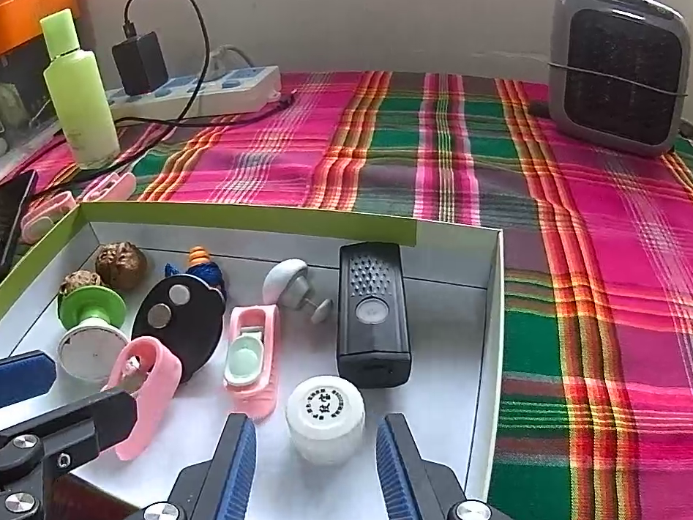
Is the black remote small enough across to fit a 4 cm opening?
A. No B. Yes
B.
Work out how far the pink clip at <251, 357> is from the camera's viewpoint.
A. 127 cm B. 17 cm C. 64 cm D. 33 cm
B.
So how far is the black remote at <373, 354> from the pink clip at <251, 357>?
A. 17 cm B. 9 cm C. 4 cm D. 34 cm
C.
